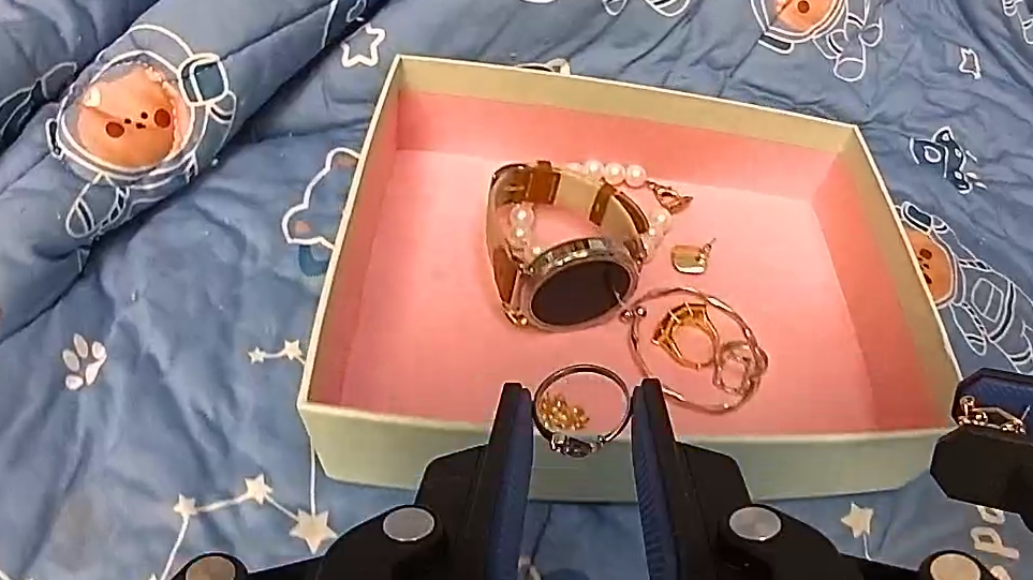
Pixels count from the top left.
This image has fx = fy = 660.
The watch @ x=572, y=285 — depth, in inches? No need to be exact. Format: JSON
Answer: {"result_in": 8}
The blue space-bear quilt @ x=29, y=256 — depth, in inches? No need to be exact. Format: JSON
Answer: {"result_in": 6}
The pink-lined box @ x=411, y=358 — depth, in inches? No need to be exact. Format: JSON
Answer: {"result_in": 8}
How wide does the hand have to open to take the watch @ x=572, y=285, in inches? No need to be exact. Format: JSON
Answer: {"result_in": 2}
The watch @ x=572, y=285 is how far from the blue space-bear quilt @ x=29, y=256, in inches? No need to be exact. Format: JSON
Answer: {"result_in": 7}
